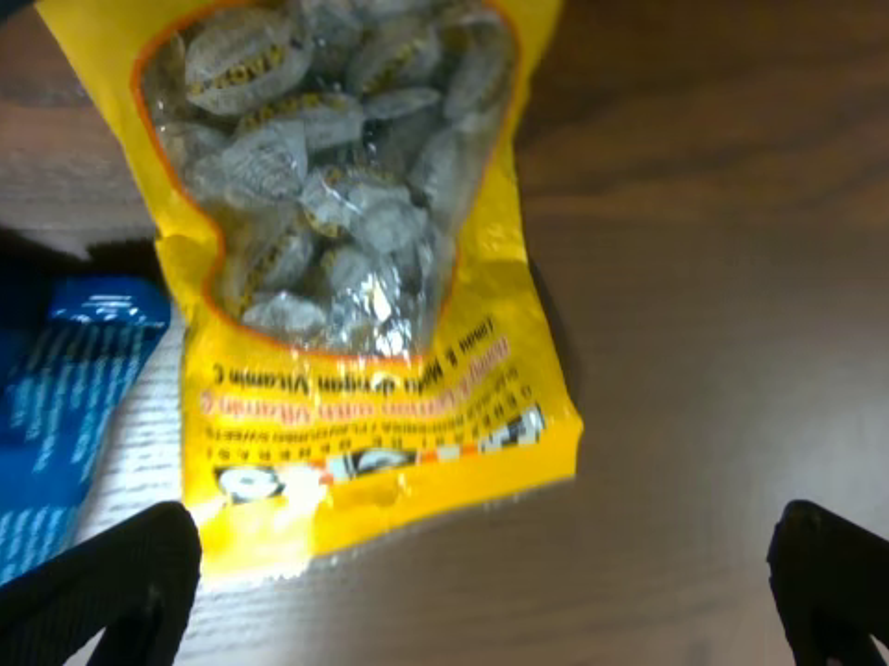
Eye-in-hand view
To blur out the blue packet at pixel <23, 345> for privacy, which half of the image should I blur, right or left?
(a) left (b) right
=> a
Suppose the blue packet at pixel <23, 345> gets towed away from the yellow packet at pixel <310, 117>. Which side of the blue packet at pixel <23, 345> is at the back, right or left?
(a) left (b) right
=> b
With y measured upward from the image's bottom edge, is the y of the yellow packet at pixel <310, 117> greater than the y of the blue packet at pixel <23, 345>?
(a) yes (b) no
=> a
